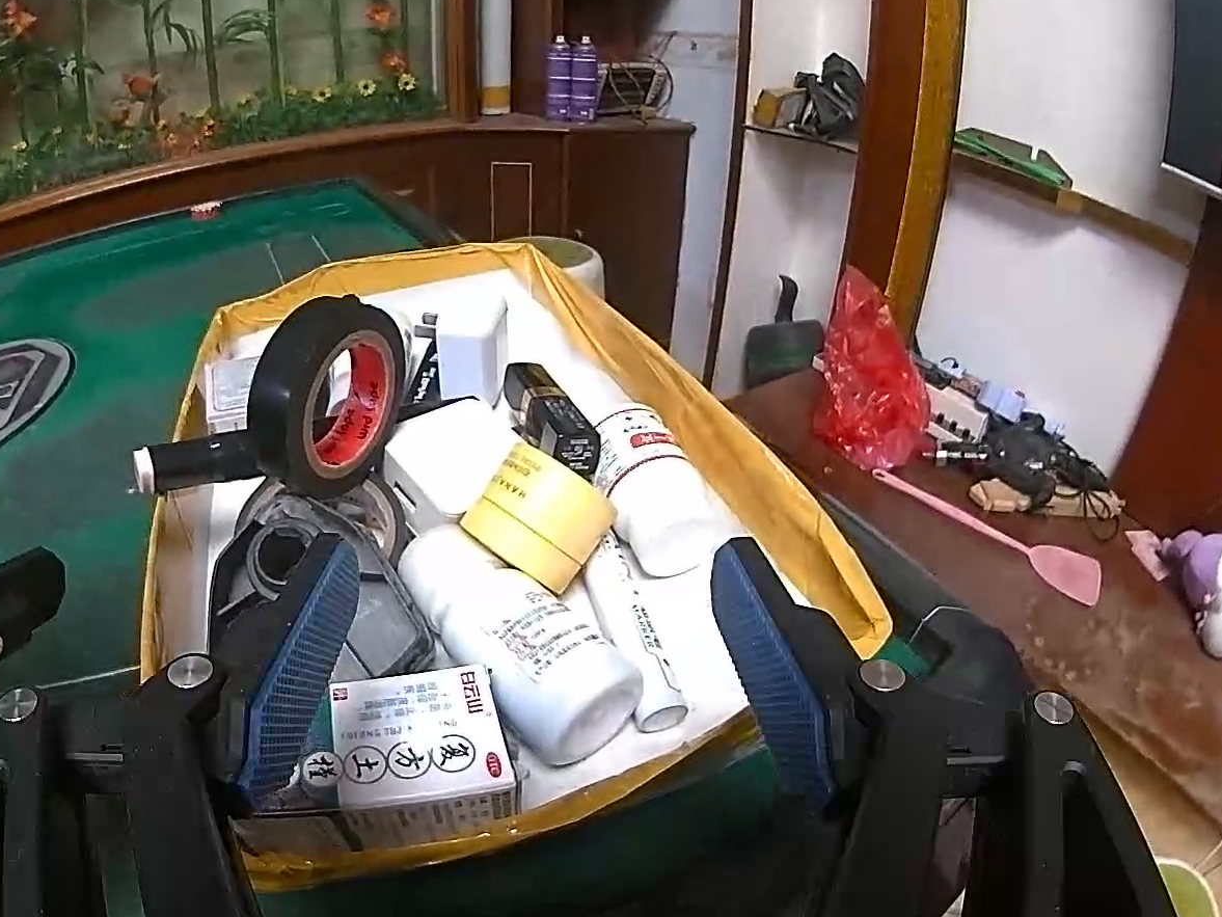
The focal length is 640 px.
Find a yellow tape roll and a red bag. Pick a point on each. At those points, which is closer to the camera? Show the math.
Yellow tape roll: at (534, 517), depth ≈ 18.8 cm
Red bag: at (868, 377), depth ≈ 94.0 cm
Comparison: 18.8 < 94.0
Answer: yellow tape roll
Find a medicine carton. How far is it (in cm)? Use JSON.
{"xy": [415, 739], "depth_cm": 12.8}
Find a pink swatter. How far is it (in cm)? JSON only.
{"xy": [1037, 555], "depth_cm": 71.5}
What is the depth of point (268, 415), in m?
0.167
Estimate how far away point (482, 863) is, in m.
0.132
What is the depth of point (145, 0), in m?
1.043
